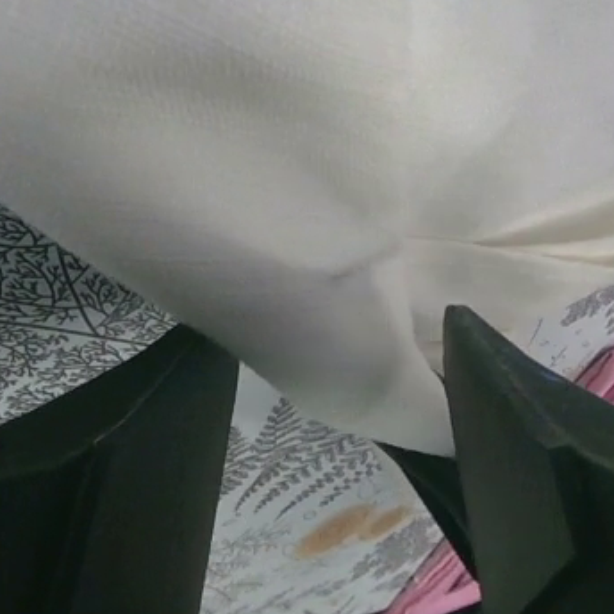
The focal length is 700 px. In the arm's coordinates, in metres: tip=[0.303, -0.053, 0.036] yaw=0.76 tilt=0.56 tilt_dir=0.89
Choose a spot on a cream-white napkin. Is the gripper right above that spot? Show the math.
Cream-white napkin: at (336, 70)
Where the gripper would land: (338, 317)
Error right in the picture ≈ 0.003 m
Error up in the picture ≈ 0.058 m
Picture right, in the arm's axes = (cos(yaw), sin(yaw)) = (cos(0.76), sin(0.76)) = (0.725, 0.689)
Picture up, in the arm's axes = (-sin(yaw), cos(yaw)) = (-0.689, 0.725)
Move = error right · picture right + error up · picture up = 0.003 · (0.725, 0.689) + 0.058 · (-0.689, 0.725) = (-0.038, 0.044) m
Goal = tip + move = (0.303, -0.053) + (-0.038, 0.044) = (0.265, -0.009) m
Distance to move = √((-0.038)² + 0.044²) = 0.058 m
Lined up (within 0.02 m)? 0.058 ≥ 0.02, so no
